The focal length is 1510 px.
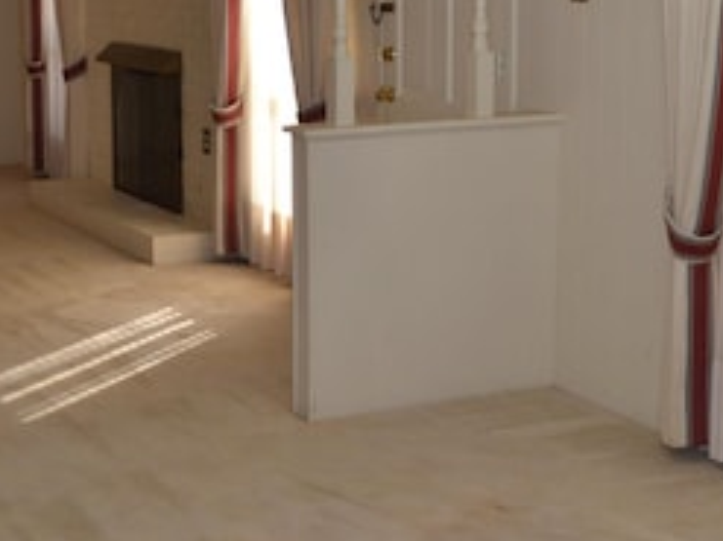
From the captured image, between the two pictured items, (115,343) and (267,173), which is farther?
(267,173)

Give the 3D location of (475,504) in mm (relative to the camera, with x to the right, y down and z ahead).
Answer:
(323, 673, 4460)

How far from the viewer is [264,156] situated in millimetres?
7331

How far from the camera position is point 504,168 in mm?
5453

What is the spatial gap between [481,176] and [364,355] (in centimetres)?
76

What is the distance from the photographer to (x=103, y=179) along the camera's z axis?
922 cm

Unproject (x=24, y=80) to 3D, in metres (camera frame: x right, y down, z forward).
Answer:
(-2.41, -1.36, 10.64)

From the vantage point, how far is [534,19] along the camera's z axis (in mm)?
5504

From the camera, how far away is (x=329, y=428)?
513 centimetres

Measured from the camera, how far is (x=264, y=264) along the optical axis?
7405 mm

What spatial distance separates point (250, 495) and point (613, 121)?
5.97ft

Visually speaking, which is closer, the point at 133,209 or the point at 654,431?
the point at 654,431

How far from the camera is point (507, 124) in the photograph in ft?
17.8

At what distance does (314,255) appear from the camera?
5.18 metres

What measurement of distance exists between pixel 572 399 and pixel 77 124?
4.98m

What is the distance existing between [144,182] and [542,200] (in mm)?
3527

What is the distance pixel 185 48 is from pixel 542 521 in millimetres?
4245

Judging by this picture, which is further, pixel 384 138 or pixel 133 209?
pixel 133 209

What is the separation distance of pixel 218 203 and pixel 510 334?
242 centimetres

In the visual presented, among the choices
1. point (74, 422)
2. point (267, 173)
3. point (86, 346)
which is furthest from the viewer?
point (267, 173)

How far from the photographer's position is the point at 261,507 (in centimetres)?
440

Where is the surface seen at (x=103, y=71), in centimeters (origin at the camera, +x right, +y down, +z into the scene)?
(-155, -120, 896)

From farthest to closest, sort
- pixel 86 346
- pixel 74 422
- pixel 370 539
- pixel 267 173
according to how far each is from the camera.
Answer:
1. pixel 267 173
2. pixel 86 346
3. pixel 74 422
4. pixel 370 539
